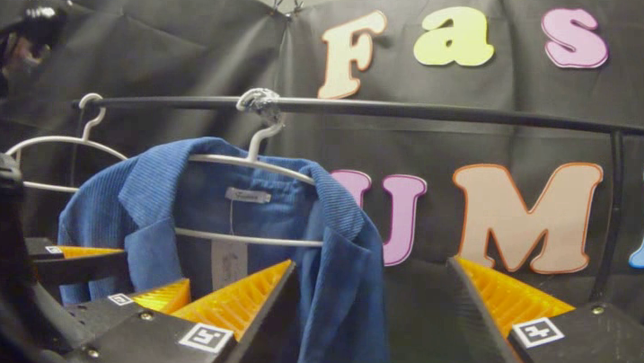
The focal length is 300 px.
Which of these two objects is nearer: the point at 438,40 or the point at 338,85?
the point at 438,40

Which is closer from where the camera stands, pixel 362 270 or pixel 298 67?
pixel 362 270

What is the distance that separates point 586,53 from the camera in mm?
430

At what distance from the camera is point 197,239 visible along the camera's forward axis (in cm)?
27.4

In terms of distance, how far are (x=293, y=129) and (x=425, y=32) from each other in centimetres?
57.0

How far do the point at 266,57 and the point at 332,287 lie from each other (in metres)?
1.039

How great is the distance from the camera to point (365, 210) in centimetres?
76.1

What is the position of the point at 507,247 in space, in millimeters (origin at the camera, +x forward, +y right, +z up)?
(528, 400, -184)

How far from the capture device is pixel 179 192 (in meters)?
0.263

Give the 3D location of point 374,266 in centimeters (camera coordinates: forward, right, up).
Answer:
(39.3, 7.2, -14.1)

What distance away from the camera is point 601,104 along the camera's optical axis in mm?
413

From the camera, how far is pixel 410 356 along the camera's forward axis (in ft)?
2.034

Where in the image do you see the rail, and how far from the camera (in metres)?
(422, 111), 0.279 metres

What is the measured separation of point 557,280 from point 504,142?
403 millimetres

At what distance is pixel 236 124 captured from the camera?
94.4 cm

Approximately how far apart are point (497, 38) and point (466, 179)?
1.537ft

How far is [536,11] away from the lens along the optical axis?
1.687 ft
